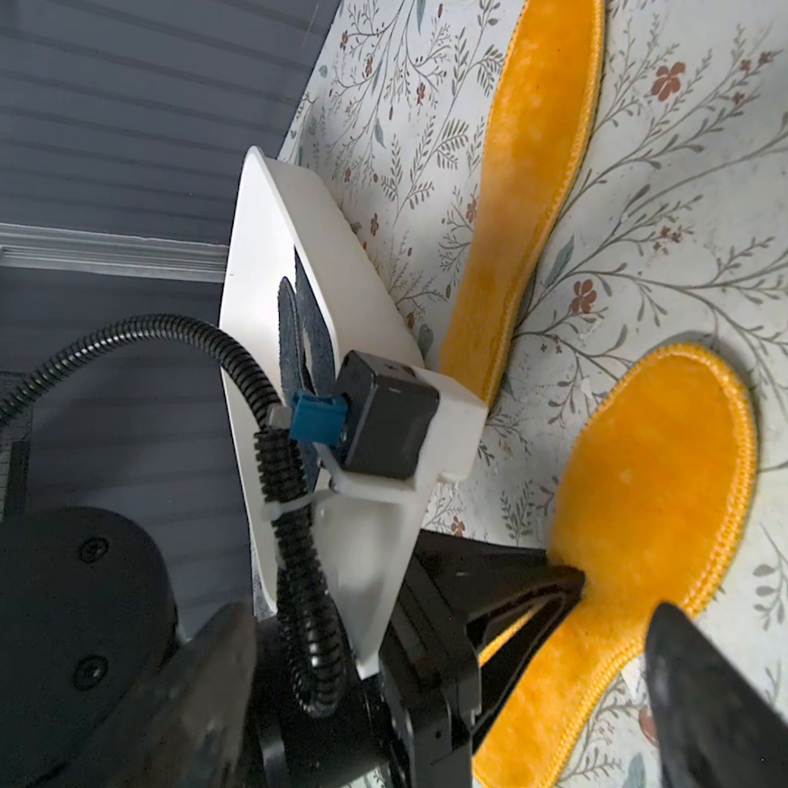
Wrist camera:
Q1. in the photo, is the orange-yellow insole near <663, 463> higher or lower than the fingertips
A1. Higher.

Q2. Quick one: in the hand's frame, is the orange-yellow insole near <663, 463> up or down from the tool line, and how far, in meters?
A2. Down: 0.049m.

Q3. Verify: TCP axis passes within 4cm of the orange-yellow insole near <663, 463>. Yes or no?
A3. No.

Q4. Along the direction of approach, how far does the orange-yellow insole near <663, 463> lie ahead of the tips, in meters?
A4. 0.102m.

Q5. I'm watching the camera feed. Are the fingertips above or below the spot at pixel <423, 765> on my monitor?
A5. Above.

